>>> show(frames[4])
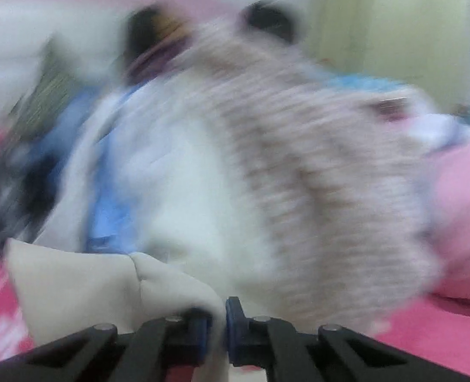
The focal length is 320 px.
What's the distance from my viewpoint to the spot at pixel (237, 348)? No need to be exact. 9 cm.
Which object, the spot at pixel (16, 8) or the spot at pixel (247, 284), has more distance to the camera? The spot at pixel (16, 8).
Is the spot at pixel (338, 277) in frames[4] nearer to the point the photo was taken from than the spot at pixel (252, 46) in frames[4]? Yes.
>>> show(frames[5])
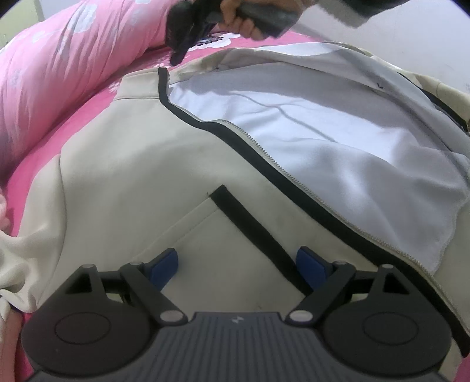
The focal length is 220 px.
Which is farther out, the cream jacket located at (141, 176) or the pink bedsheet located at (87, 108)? The pink bedsheet.
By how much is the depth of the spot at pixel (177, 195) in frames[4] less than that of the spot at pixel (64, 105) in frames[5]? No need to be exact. 7 cm.
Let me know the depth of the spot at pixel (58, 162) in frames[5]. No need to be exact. 21 cm.
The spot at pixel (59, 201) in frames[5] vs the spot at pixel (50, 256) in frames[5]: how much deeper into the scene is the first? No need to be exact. 3 cm.
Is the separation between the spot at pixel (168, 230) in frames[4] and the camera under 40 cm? Yes.
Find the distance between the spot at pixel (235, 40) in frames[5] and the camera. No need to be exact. 49 cm.
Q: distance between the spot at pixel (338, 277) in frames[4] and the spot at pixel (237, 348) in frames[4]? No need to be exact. 16 cm.
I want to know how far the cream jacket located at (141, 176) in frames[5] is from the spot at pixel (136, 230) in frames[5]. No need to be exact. 6 cm.
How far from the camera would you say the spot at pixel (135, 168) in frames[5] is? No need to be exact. 21 cm.
